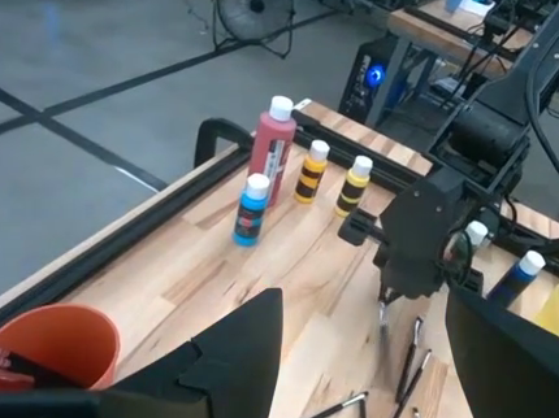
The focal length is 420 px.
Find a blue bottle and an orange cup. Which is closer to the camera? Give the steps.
Blue bottle: pixel (256, 192), depth ≈ 51.1 cm
Orange cup: pixel (63, 335), depth ≈ 32.2 cm
Compare the depths: 32.2 < 51.1
Closer to the camera: orange cup
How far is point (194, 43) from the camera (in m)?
2.983
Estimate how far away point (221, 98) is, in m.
2.534
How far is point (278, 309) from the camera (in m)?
0.096
